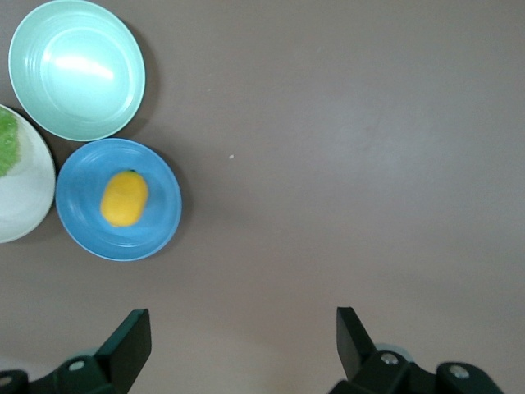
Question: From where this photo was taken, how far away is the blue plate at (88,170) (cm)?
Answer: 50.7cm.

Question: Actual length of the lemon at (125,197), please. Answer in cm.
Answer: That's around 8.5cm.

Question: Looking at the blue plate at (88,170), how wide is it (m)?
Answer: It's about 0.199m across.

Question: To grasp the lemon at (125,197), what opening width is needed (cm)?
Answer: That'd be about 6.0cm.

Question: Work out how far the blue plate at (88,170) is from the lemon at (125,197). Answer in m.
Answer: That's roughly 0.100m.

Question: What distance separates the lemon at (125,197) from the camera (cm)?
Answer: 46.3cm.

